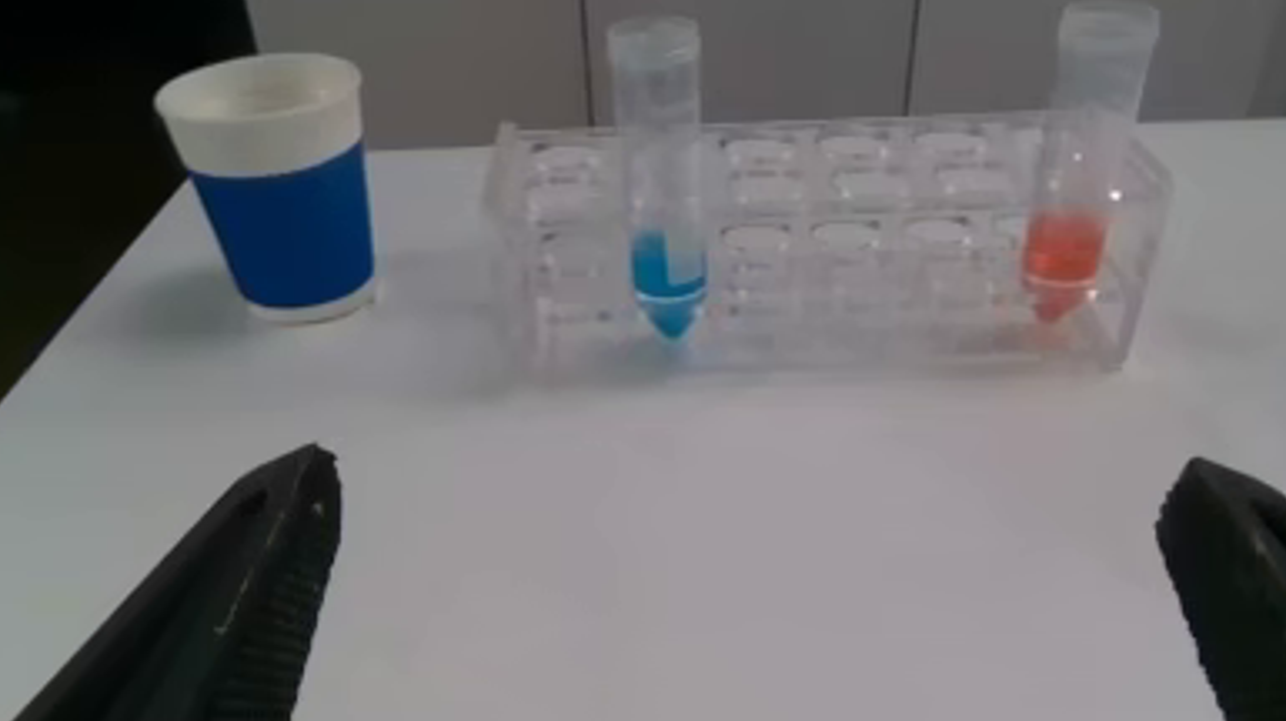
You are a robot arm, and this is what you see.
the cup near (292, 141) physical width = 2.6 inches
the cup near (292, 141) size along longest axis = 4.2 inches
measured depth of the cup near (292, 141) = 16.1 inches
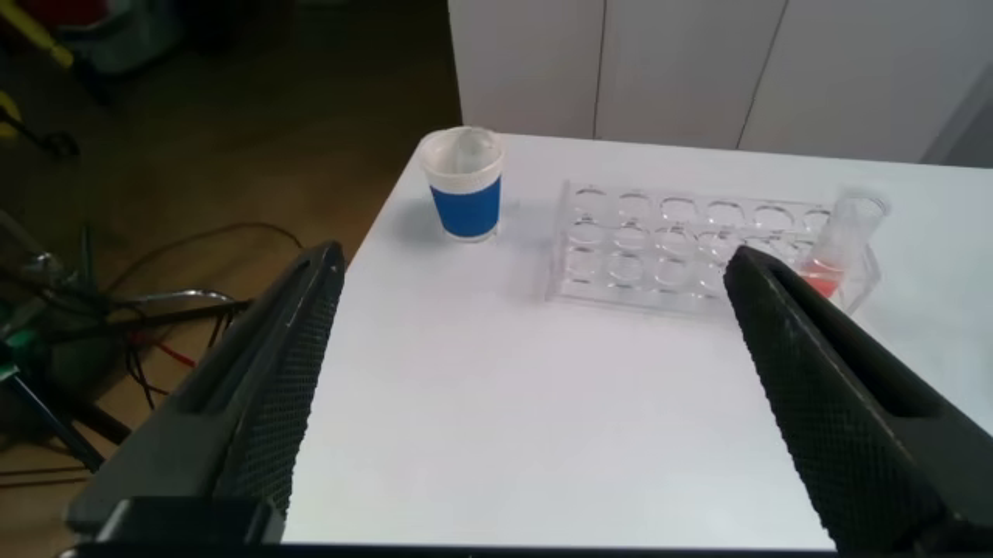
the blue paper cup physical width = 2.5 inches
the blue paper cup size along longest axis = 4.3 inches
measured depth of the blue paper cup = 18.9 inches
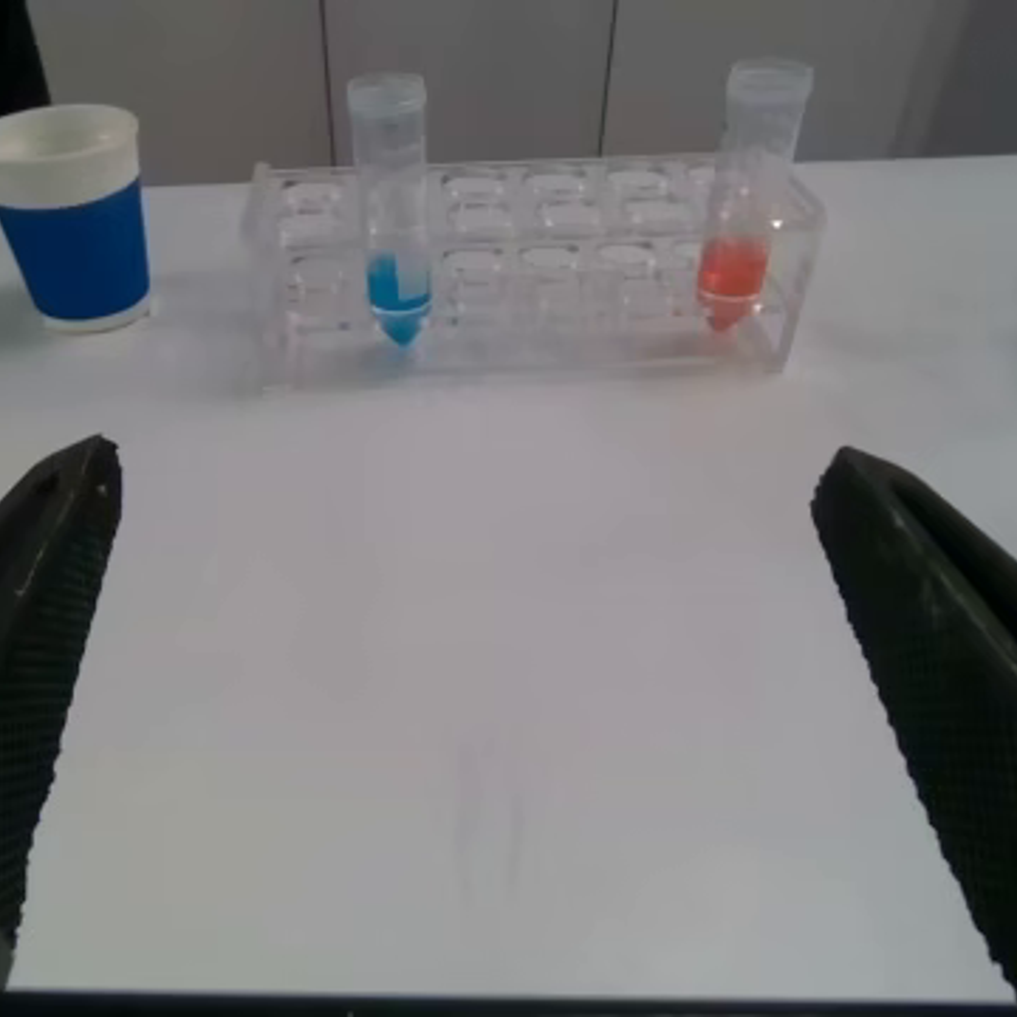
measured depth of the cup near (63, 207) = 16.3 inches
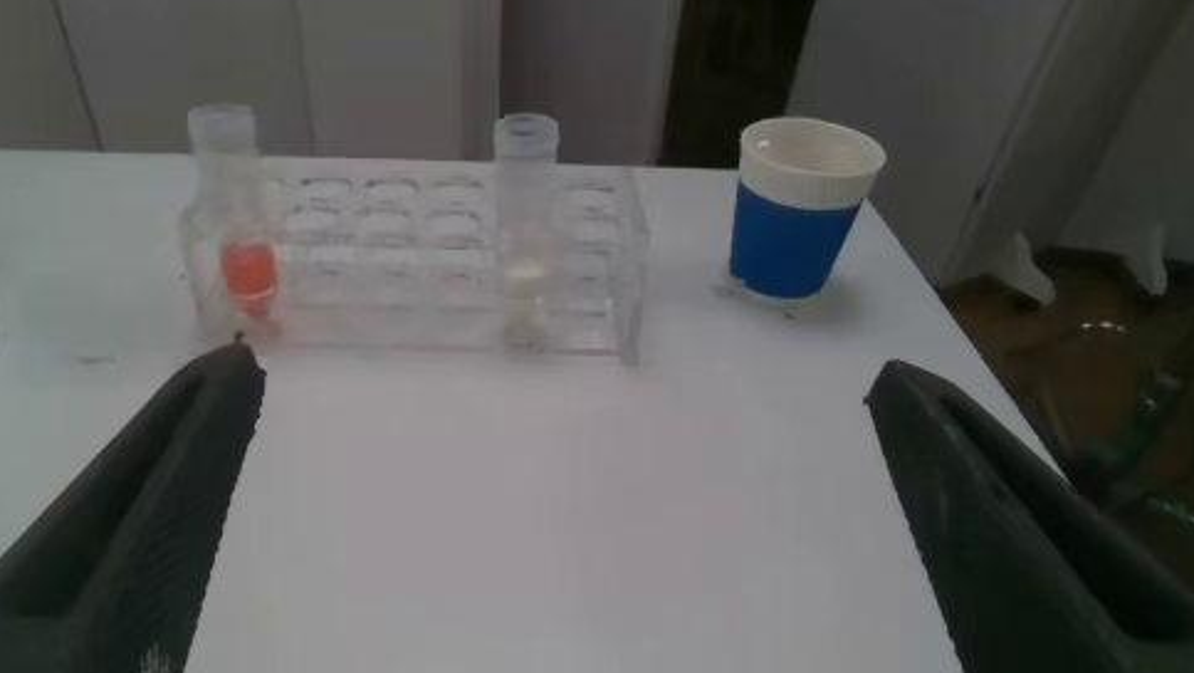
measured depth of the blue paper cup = 17.4 inches
